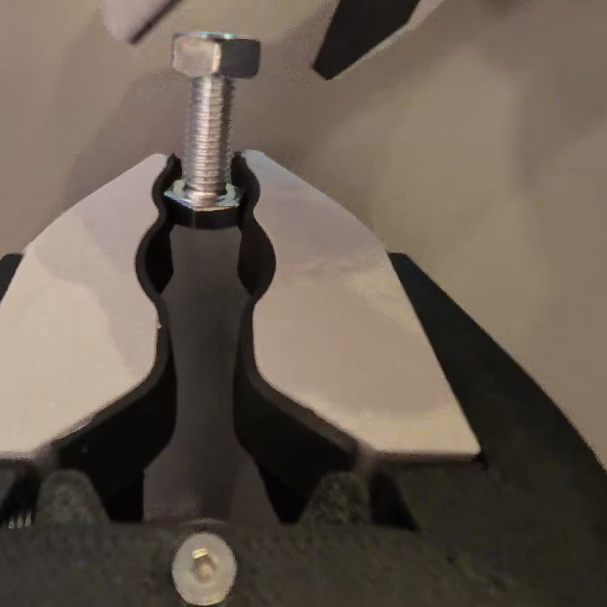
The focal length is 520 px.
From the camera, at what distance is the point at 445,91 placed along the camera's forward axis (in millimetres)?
186

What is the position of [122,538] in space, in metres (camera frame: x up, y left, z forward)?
(-0.022, 0.018, 0.054)

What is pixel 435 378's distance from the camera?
0.259 ft

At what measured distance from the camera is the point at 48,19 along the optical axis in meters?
0.15

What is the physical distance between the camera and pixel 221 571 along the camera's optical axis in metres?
0.06

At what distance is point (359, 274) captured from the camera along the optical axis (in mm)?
93

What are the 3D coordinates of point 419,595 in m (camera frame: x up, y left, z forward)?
(-0.025, -0.009, 0.056)

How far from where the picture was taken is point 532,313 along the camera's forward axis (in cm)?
18.7

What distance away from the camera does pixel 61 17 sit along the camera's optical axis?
151 millimetres

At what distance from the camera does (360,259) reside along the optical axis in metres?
0.10

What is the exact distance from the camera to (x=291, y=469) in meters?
0.08
